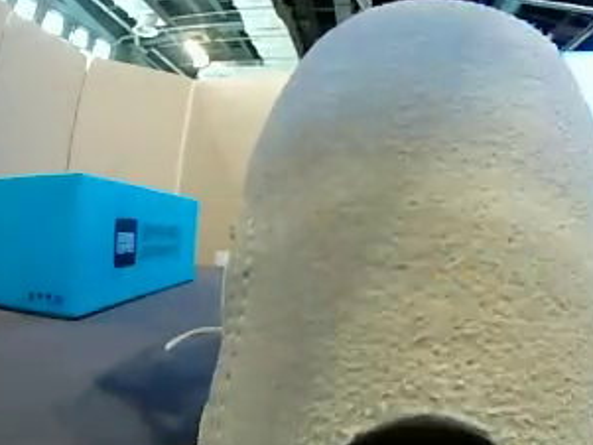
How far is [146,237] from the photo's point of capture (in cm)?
53.0

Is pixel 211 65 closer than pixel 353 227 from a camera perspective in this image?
No

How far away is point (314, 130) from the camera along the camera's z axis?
78 millimetres

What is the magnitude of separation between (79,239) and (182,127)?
248.2 cm

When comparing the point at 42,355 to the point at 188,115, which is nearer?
the point at 42,355

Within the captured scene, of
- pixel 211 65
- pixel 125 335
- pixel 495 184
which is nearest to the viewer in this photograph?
pixel 495 184

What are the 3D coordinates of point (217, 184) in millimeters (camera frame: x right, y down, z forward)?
(-509, -251, 2642)

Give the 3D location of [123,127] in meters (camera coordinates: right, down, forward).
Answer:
(-1.117, -0.624, 2.449)

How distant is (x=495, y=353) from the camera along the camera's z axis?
0.175 ft

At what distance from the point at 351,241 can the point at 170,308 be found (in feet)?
1.44

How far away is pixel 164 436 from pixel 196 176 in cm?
262.5

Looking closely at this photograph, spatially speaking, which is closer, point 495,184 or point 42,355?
point 495,184

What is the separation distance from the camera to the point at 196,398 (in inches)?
8.59

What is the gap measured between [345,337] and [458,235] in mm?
23

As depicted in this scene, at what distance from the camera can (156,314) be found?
0.43 meters

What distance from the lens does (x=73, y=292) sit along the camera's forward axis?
0.37 metres

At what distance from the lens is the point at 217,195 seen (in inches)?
103.82

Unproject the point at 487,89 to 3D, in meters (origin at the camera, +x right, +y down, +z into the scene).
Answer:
(0.034, -0.026, 0.069)

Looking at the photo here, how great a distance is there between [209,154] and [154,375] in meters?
2.52

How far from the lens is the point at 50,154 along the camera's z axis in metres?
2.09

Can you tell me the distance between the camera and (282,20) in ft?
15.80

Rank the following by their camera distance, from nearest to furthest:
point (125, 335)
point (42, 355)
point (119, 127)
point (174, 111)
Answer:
point (42, 355)
point (125, 335)
point (119, 127)
point (174, 111)
